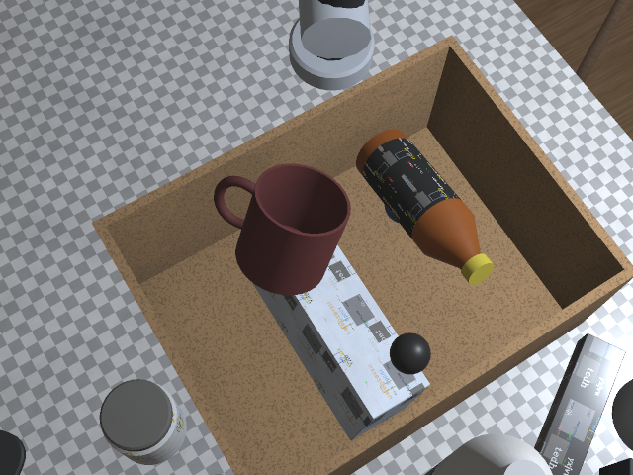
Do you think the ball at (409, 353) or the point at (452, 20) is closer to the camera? the ball at (409, 353)
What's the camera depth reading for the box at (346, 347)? 31.9 in
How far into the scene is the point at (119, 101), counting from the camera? 39.6 in
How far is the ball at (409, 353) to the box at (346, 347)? 2.5 in
